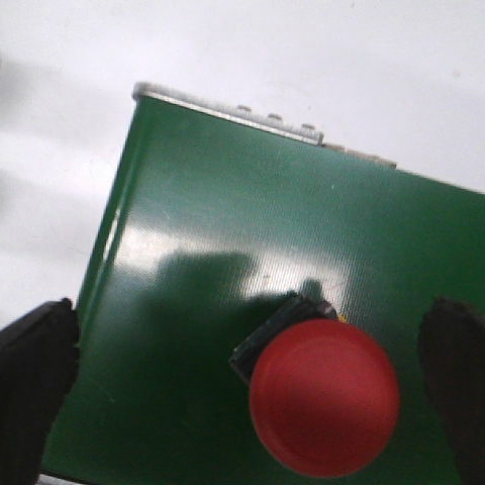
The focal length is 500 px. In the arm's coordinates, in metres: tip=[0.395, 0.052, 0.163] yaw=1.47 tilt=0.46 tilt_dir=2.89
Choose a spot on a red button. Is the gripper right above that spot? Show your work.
Red button: pixel (324, 393)
Going straight down, the gripper lands at: (230, 324)
Offset right in the picture ~ 0.021 m
Offset up in the picture ~ -0.009 m
Picture right, in the arm's axes = (cos(yaw), sin(yaw)) = (cos(1.47), sin(1.47)) = (0.101, 0.995)
Picture up, in the arm's axes = (-sin(yaw), cos(yaw)) = (-0.995, 0.101)
Move = offset right * picture right + offset up * picture up = 0.021 * (0.101, 0.995) + (-0.009) * (-0.995, 0.101) = (0.011, 0.020) m
New position = tip + move = (0.395, 0.052) + (0.011, 0.020) = (0.406, 0.072) m
Length of the move = sqrt(0.011**2 + 0.020**2) = 0.023 m
Lined up (within 0.02 m)? 0.023 >= 0.02, so no
